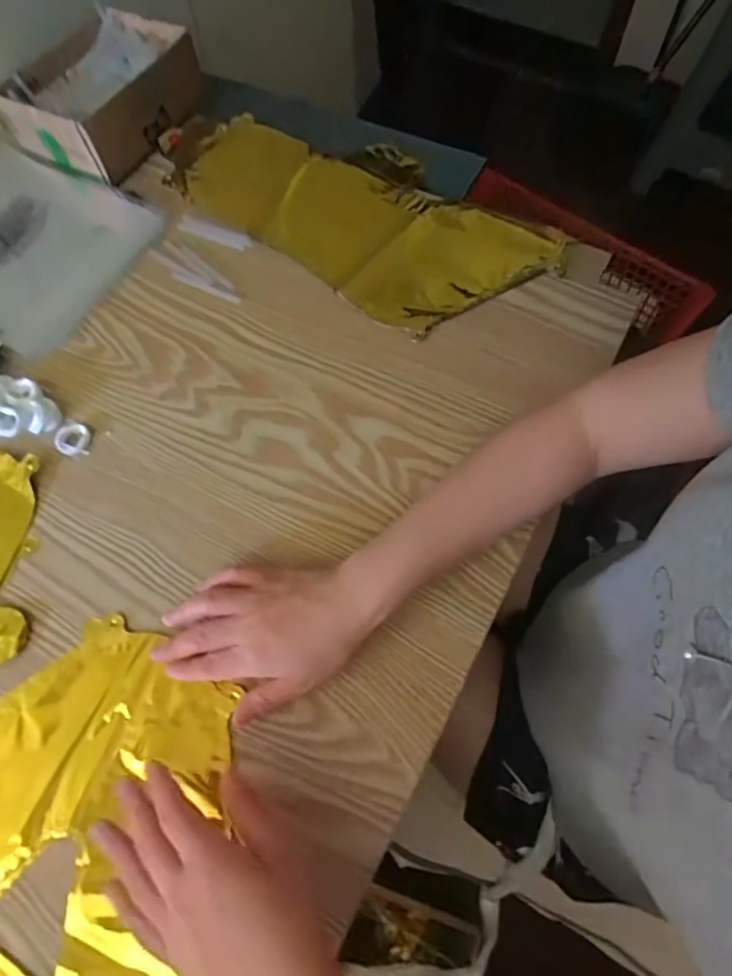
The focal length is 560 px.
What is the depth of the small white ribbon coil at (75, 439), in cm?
47.4
